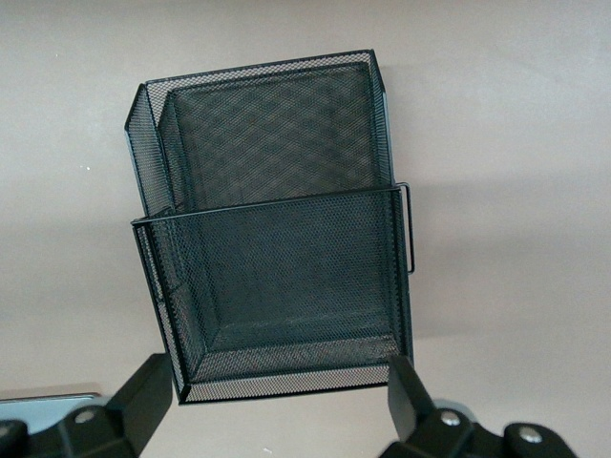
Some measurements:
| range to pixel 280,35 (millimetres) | 434 |
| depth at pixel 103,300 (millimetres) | 520 |
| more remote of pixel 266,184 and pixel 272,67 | pixel 266,184 |
